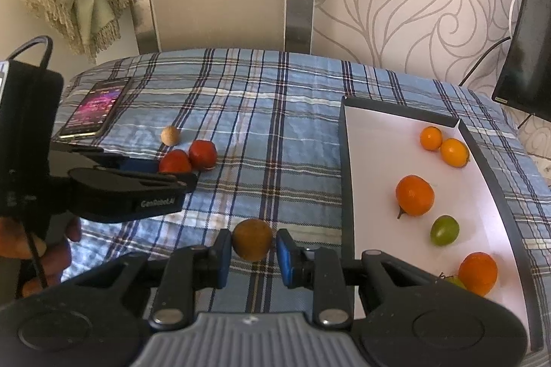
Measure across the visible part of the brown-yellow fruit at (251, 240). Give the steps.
True size ≈ 2.2 cm
Edge pixels: (250, 261), (253, 219)
Size in the image = √((253 − 250)² + (261 − 219)²) = 42 px
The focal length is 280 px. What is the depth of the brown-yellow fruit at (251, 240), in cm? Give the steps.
Depth = focal length × true size ÷ size in the image = 280 × 2.2 ÷ 42 = 14.7 cm
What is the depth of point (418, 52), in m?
0.524
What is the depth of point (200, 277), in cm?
8.8
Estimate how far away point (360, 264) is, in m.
0.085
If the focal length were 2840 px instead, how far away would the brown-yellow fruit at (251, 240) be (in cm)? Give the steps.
Depth = focal length × true size ÷ size in the image = 2840 × 2.2 ÷ 42 = 148.8 cm
